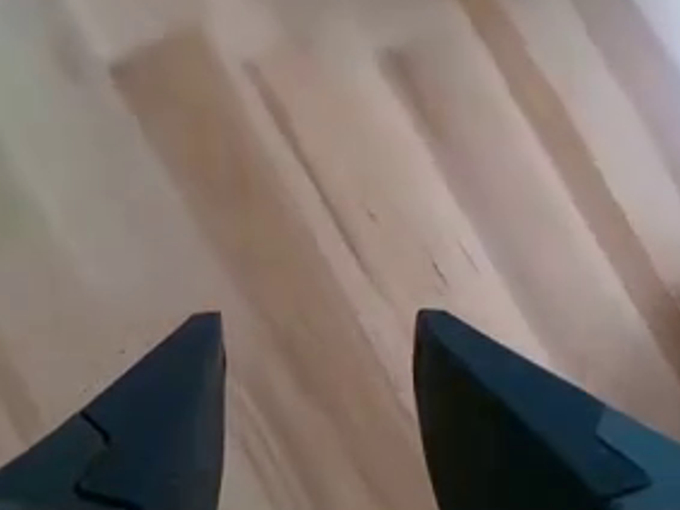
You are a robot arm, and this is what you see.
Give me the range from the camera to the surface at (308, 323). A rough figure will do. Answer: approximately 29 cm
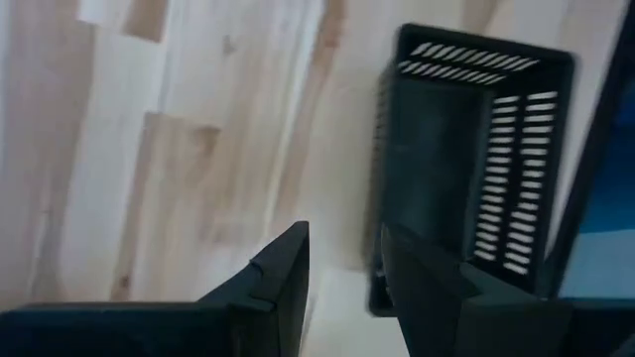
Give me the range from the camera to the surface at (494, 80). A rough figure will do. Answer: approximately 21 cm
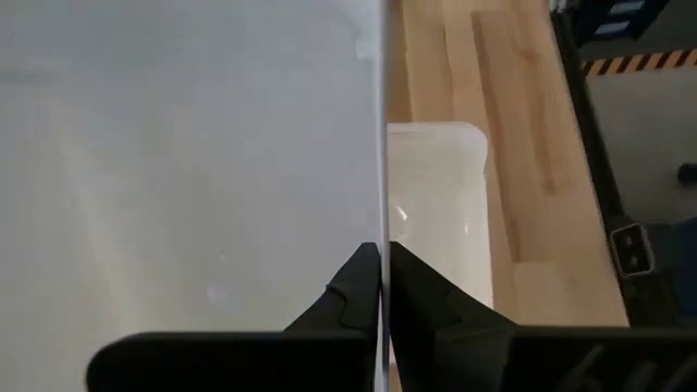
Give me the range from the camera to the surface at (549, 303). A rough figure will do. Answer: approximately 34 cm
